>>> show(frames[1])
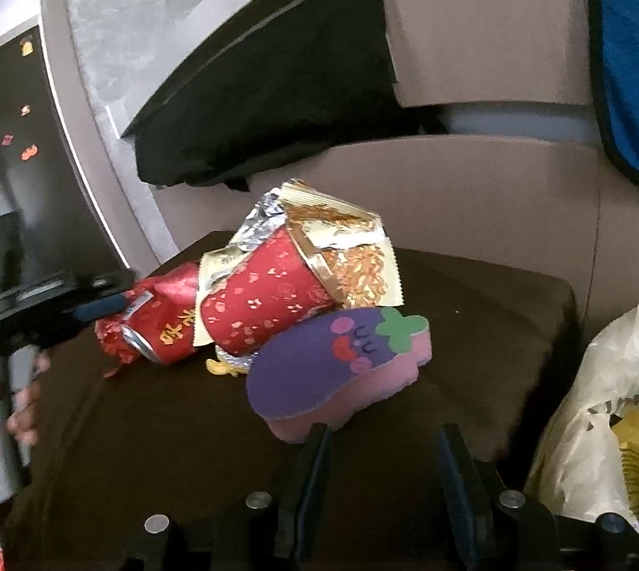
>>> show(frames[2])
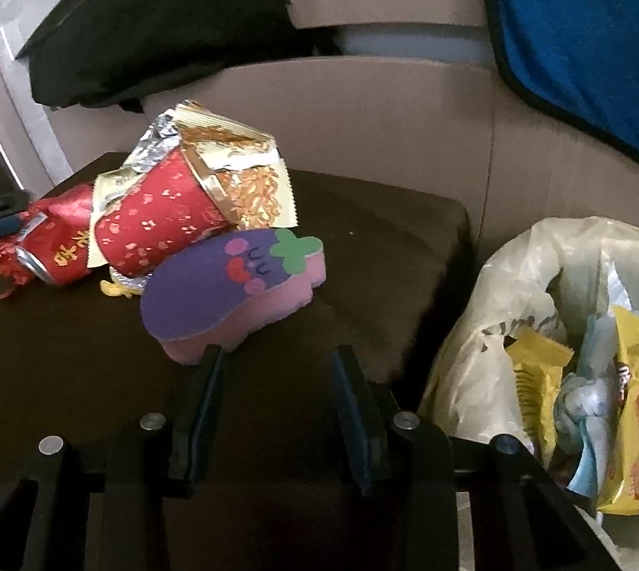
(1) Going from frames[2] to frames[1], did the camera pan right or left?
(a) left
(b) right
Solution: a
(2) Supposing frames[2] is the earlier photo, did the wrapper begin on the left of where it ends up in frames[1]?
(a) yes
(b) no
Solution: a
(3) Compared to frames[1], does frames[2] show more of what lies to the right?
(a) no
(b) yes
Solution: b
